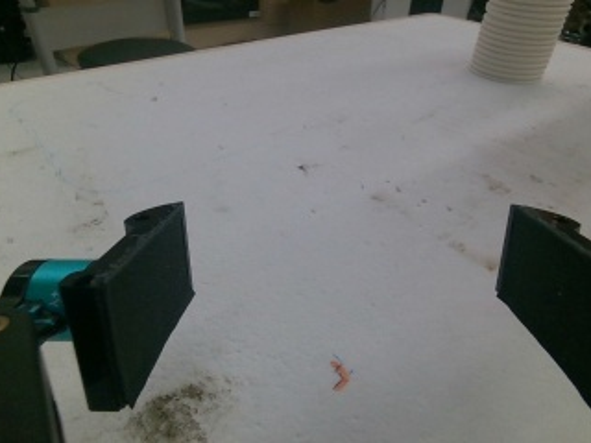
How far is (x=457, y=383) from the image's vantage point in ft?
0.445

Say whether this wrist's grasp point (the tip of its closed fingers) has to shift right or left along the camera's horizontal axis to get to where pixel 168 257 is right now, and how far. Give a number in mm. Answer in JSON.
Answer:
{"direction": "left", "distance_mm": 43}

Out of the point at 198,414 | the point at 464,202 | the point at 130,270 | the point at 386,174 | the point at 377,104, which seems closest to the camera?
the point at 130,270

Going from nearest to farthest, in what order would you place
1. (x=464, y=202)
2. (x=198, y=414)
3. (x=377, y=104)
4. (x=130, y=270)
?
1. (x=130, y=270)
2. (x=198, y=414)
3. (x=464, y=202)
4. (x=377, y=104)

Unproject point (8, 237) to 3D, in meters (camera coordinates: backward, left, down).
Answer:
(-0.189, 0.133, 0.007)

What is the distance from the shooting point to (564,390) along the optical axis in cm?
13.4

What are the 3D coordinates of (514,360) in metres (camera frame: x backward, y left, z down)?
(-0.143, -0.080, 0.051)

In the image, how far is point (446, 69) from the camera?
1.380ft

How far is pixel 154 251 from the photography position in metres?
0.087

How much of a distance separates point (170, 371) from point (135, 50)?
3.747 ft

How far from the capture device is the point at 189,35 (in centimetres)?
225.9

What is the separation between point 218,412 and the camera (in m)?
0.126

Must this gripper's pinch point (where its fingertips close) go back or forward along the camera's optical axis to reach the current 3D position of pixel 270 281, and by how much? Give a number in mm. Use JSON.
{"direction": "forward", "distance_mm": 58}

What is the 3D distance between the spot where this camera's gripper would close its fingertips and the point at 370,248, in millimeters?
80

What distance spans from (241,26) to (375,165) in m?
2.466

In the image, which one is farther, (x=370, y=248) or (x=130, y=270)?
(x=370, y=248)

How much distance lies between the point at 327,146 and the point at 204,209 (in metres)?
0.102

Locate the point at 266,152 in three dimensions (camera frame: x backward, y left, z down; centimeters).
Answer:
(-26.2, 1.8, -4.5)

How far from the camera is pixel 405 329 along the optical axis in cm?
15.3

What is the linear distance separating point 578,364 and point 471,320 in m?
0.087

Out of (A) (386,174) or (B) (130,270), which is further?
(A) (386,174)

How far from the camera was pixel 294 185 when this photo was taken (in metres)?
0.231

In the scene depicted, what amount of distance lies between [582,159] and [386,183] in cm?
15.0

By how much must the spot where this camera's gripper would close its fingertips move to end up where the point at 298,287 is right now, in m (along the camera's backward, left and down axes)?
(-0.056, 0.012, 0.020)

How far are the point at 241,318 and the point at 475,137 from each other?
228mm

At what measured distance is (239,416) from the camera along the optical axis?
12.5cm
